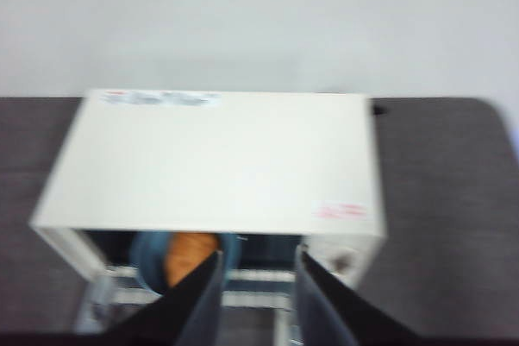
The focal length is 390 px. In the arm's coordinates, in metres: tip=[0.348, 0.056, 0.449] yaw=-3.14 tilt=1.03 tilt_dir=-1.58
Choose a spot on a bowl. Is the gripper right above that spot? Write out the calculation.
Bowl: at (148, 259)
Going straight down, the gripper lands: below the image
Error right in the image ≈ -0.130 m
Error up in the image ≈ 0.154 m
Image right, in the arm's axes = (cos(yaw), sin(yaw)) = (cos(-3.14), sin(-3.14)) = (-1.000, -0.002)
Image up, in the arm's axes = (-sin(yaw), cos(yaw)) = (0.002, -1.000)
Move = error right × image right + error up × image up = -0.130 × (-1.000, -0.002) + 0.154 × (0.002, -1.000) = (0.130, -0.154) m
Goal = tip + move = (0.348, 0.056) + (0.130, -0.154) = (0.478, -0.098) m
Length of the move = √(0.130² + (-0.154)²) = 0.202 m
Lined up (within 0.02 m)? 0.202 ≥ 0.02, so no
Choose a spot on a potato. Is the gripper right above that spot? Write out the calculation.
Potato: at (190, 254)
Going straight down, the gripper lands: below the image
Error right in the image ≈ -0.076 m
Error up in the image ≈ 0.148 m
Image right, in the arm's axes = (cos(yaw), sin(yaw)) = (cos(-3.14), sin(-3.14)) = (-1.000, -0.002)
Image up, in the arm's axes = (-sin(yaw), cos(yaw)) = (0.002, -1.000)
Move = error right × image right + error up × image up = -0.076 × (-1.000, -0.002) + 0.148 × (0.002, -1.000) = (0.076, -0.148) m
Goal = tip + move = (0.348, 0.056) + (0.076, -0.148) = (0.424, -0.092) m
Length of the move = √(0.076² + (-0.148)²) = 0.166 m
Lined up (within 0.02 m)? 0.166 ≥ 0.02, so no
